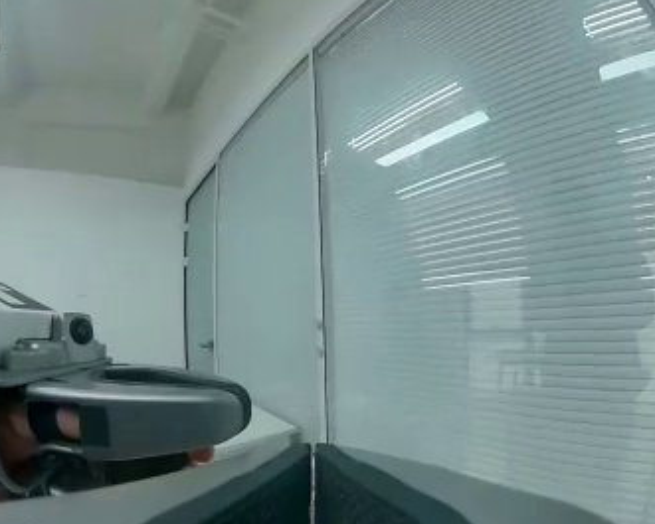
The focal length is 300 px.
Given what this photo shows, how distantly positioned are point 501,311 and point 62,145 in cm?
342.6

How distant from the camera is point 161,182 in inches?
105.22

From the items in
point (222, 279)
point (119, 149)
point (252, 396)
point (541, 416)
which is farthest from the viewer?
point (119, 149)

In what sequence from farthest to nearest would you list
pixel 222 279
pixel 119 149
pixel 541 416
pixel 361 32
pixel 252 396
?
pixel 119 149, pixel 222 279, pixel 252 396, pixel 361 32, pixel 541 416

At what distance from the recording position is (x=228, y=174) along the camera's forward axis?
1891mm

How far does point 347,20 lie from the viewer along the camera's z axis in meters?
1.088

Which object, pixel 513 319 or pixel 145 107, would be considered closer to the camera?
pixel 513 319

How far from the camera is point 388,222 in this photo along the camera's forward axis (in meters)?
0.879

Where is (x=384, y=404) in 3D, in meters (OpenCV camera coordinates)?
(0.173, 0.417, 0.817)

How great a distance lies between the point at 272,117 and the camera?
4.930 feet

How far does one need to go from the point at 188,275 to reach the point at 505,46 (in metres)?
2.599

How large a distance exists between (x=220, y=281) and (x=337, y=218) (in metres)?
1.102

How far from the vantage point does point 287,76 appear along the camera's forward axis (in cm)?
139.6

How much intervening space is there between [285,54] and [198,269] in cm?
162.9

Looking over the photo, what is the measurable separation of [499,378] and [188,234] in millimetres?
2644

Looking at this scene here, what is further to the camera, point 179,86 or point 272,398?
point 179,86

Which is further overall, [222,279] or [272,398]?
[222,279]

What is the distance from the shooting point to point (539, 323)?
0.542 m

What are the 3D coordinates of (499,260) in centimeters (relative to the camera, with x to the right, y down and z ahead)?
(38.3, -1.0, 62.4)

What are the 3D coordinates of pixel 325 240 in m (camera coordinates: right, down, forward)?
(-0.007, -0.080, 1.093)

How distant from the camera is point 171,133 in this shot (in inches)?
110.56

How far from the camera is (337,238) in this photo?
1.044 meters

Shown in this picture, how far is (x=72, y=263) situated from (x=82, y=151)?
107.6 cm
